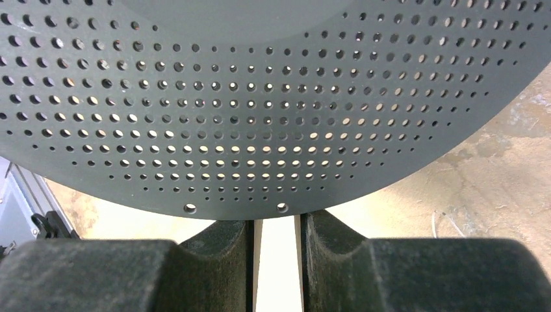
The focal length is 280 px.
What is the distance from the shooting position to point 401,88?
73 mm

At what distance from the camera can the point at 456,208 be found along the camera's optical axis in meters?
0.204

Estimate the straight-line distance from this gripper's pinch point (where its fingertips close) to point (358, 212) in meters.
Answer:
0.115

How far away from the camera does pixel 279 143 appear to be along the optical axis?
8.0cm

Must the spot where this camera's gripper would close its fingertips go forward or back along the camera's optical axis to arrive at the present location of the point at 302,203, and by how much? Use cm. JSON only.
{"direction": "back", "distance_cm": 5.6}

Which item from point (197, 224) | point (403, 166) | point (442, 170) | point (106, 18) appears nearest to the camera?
point (106, 18)

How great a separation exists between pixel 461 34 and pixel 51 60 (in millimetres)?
95

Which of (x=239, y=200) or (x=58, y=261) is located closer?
(x=58, y=261)

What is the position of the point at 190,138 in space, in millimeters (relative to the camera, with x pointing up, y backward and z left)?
(6, -77, 25)

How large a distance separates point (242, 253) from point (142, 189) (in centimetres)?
3.6

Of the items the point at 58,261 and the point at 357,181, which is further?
the point at 357,181

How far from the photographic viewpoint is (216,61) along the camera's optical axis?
0.065m

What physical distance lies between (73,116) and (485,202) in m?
0.236

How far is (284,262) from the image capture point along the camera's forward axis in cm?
26.9

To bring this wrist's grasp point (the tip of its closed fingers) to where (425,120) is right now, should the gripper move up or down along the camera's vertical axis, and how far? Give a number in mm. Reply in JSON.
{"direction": "up", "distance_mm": 26}

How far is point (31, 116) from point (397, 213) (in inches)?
8.84

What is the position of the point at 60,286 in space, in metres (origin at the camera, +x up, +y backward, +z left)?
(-0.014, -0.031, 0.025)

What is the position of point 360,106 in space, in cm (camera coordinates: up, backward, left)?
(1.4, -7.5, -2.1)

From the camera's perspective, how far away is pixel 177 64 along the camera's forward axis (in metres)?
0.066

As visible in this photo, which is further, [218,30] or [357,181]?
[357,181]

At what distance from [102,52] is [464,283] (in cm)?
7.8

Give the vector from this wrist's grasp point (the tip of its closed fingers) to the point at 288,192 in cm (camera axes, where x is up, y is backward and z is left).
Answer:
(0.5, 6.0, -0.4)

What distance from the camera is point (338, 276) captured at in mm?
49

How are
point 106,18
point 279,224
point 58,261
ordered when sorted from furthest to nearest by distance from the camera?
point 279,224 → point 106,18 → point 58,261

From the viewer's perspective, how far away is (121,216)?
397 mm

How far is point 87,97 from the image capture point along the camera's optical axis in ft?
0.224
